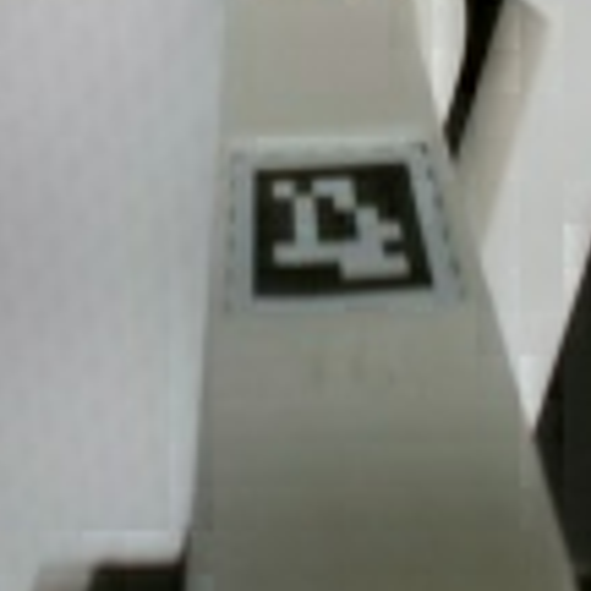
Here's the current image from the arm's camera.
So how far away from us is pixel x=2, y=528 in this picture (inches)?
approx. 8.2 inches
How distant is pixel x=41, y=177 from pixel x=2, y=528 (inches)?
approx. 2.0 inches
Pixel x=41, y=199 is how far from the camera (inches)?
approx. 7.6 inches
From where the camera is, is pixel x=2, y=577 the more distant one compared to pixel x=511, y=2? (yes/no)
yes
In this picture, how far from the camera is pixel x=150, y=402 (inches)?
approx. 8.1 inches
